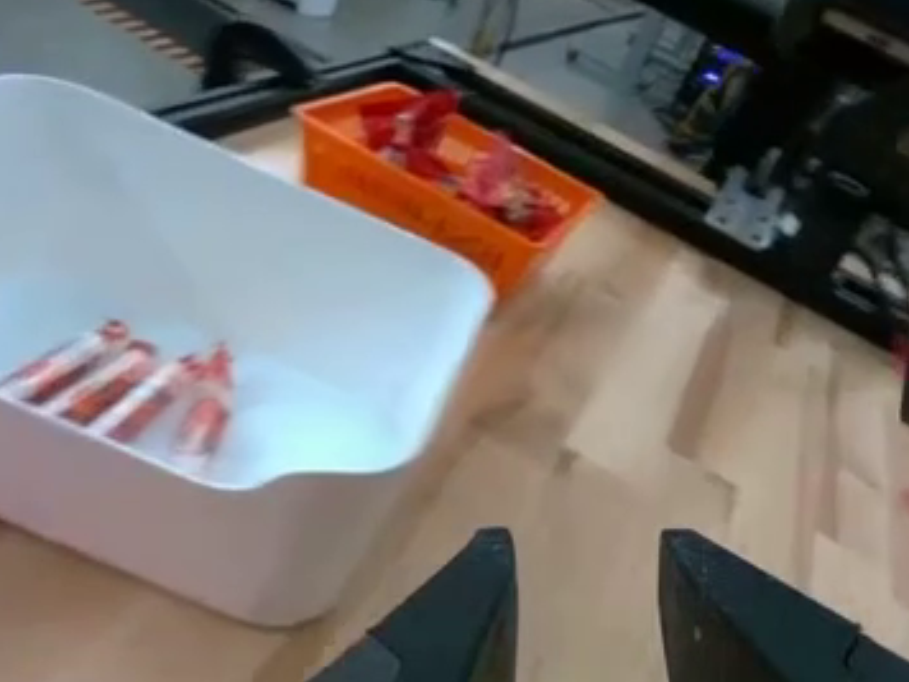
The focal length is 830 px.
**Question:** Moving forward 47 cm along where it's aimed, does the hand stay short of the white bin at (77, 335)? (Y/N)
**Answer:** N

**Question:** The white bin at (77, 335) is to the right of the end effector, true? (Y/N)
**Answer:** N

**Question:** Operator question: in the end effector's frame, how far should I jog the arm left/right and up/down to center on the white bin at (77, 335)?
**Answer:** 18.0 cm to the left, then 2.3 cm down

